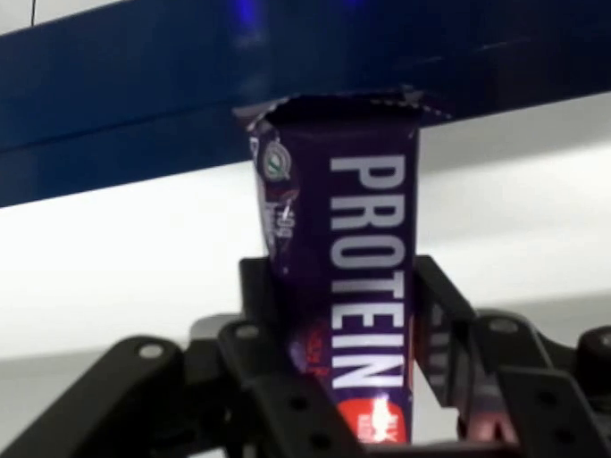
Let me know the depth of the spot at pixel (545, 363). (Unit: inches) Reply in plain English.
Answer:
About 4.7 inches from the camera.
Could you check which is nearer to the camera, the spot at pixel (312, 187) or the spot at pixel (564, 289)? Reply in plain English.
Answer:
Closer: the spot at pixel (312, 187)
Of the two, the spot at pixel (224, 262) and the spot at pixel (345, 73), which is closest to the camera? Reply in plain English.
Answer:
The closer one is the spot at pixel (345, 73).
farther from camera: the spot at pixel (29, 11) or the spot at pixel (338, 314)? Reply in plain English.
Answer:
I think the spot at pixel (29, 11).
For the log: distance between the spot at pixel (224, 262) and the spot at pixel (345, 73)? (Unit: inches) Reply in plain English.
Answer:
It comes to 4.4 inches.
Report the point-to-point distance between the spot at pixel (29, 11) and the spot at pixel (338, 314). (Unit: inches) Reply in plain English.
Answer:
approx 27.0 inches
